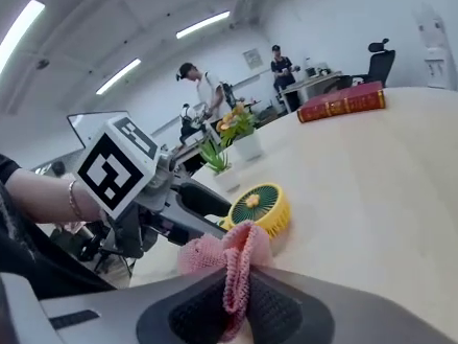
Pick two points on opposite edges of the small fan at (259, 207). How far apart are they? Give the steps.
Real span: about 7.5 cm
Endpoints: (233, 202), (290, 214)
Span in the image = sqrt((290 - 233)^2 + (214 - 202)^2) = 58 px
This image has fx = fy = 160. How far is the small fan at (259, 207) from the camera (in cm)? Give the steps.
Depth = focal length * real span / span in the image = 160 * 7.5 / 58 = 20.7 cm
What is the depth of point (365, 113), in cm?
33.4
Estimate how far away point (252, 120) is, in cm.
40.9
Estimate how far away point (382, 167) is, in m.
0.178
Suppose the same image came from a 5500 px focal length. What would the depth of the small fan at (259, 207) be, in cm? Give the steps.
Depth = focal length * real span / span in the image = 5500 * 7.5 / 58 = 711.2 cm
